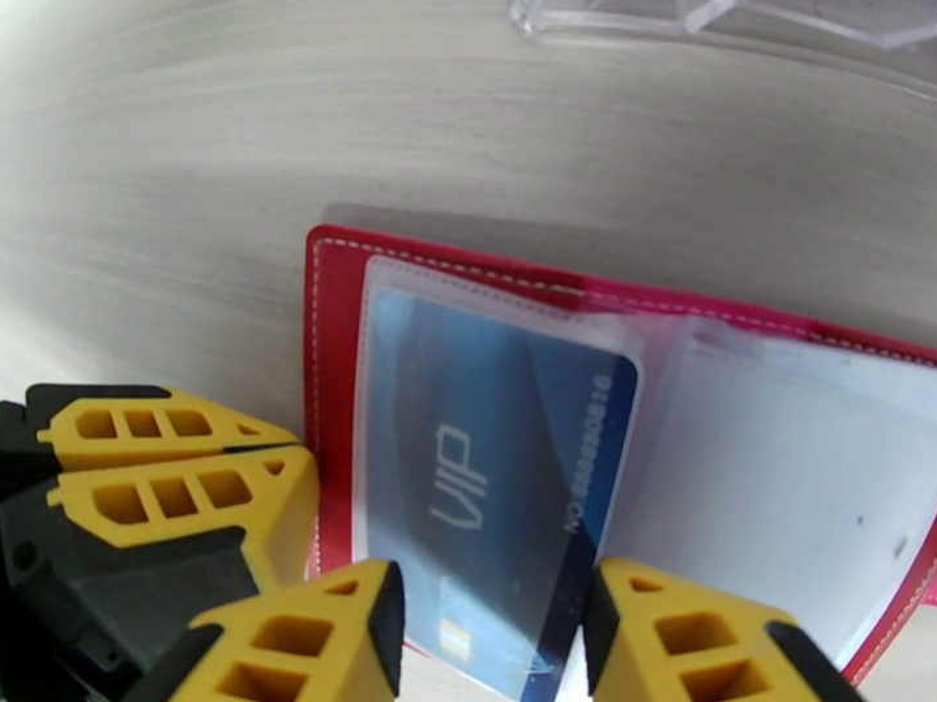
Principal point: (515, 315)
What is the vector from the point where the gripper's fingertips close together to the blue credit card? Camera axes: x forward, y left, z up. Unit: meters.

(0.007, 0.003, 0.030)

